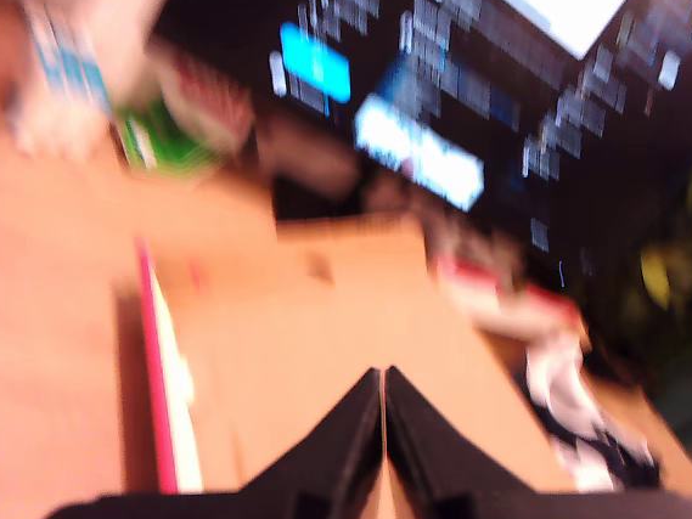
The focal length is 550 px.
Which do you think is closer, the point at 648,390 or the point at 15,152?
the point at 15,152

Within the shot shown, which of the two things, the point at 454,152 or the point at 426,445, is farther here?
the point at 454,152

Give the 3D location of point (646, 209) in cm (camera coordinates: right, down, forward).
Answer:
(34.2, -5.7, 61.7)

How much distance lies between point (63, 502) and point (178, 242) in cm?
22.2

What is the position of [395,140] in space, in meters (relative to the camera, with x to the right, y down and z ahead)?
(0.047, -0.113, 0.518)

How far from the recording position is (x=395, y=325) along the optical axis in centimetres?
40.6

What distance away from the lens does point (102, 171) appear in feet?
1.476

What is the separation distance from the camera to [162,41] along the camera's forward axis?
0.441m

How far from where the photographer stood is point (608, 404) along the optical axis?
709 mm

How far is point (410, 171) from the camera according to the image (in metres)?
0.538

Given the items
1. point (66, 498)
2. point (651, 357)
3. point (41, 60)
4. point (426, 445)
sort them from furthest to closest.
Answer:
1. point (651, 357)
2. point (41, 60)
3. point (66, 498)
4. point (426, 445)

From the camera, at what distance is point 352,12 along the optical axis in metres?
0.453

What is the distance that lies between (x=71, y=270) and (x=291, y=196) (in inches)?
10.98

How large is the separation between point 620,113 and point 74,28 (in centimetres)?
50.5

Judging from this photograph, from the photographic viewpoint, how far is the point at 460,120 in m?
0.520

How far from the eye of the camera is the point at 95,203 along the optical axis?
0.417 metres

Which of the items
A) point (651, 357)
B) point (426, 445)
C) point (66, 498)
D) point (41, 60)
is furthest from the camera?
point (651, 357)

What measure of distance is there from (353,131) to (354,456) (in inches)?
17.43

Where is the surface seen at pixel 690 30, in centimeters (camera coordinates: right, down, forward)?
(32.7, -21.8, 51.5)

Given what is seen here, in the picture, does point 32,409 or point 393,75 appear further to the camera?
point 393,75

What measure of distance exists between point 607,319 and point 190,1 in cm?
64.2

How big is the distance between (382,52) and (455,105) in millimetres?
86

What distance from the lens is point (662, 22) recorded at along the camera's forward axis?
0.505 meters
